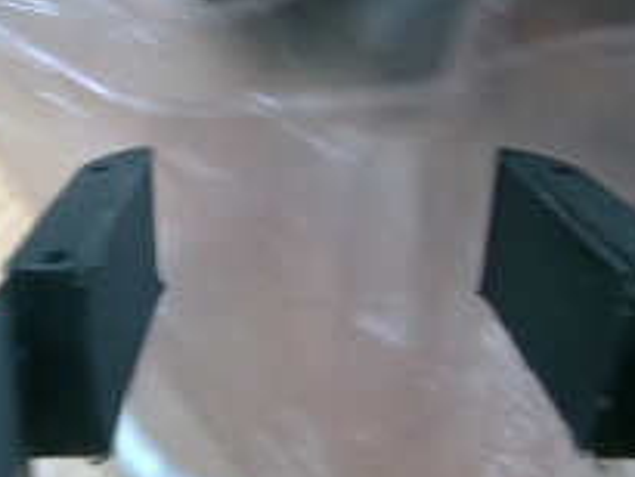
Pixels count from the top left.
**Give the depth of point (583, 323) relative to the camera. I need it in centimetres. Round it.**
8 centimetres

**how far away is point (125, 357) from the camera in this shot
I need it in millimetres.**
92 millimetres

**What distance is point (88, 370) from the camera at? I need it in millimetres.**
79 millimetres

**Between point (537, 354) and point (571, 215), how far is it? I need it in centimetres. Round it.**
2 centimetres

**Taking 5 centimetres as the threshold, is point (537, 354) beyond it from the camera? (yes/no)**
Yes

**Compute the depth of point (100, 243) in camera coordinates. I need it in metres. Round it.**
0.08 metres

